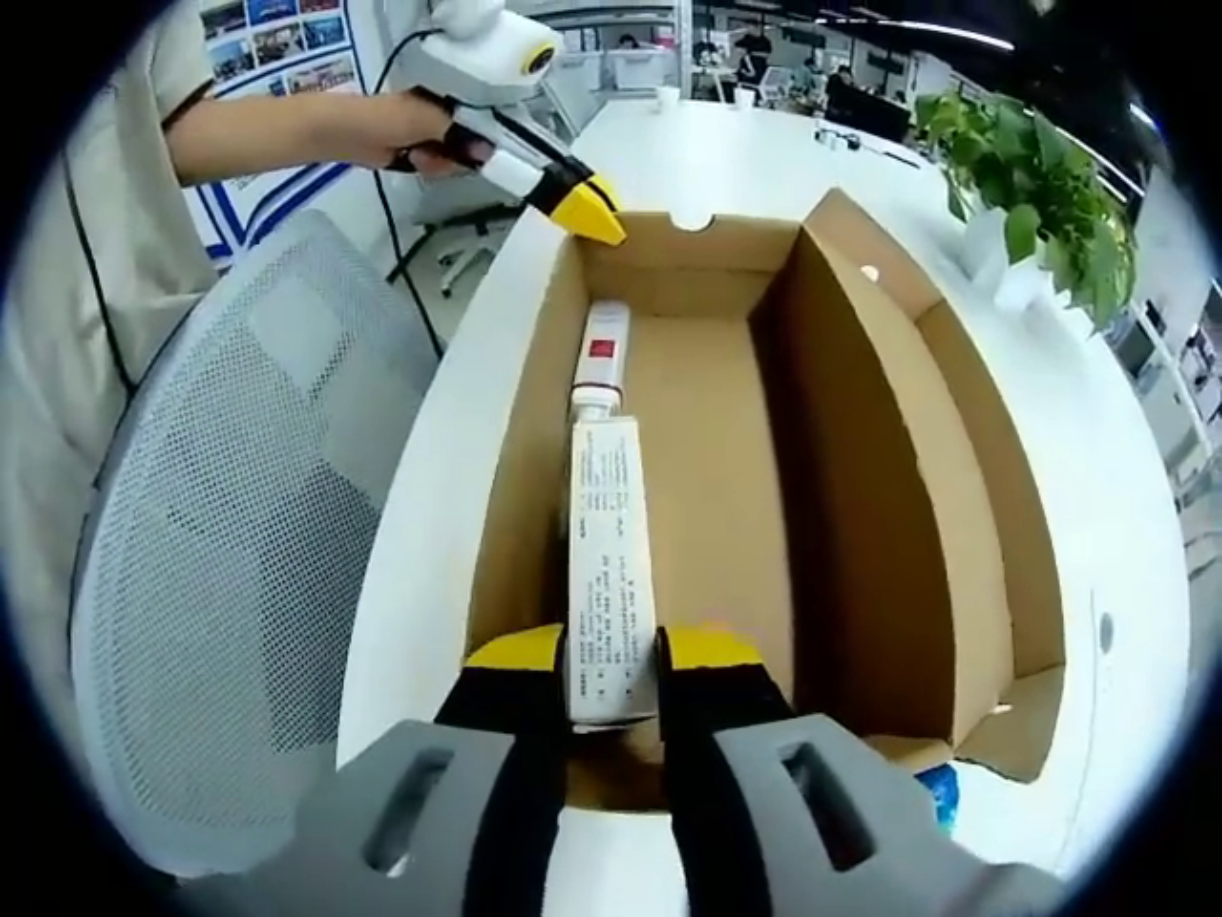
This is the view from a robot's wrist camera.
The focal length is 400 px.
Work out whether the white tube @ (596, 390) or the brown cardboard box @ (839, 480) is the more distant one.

the white tube

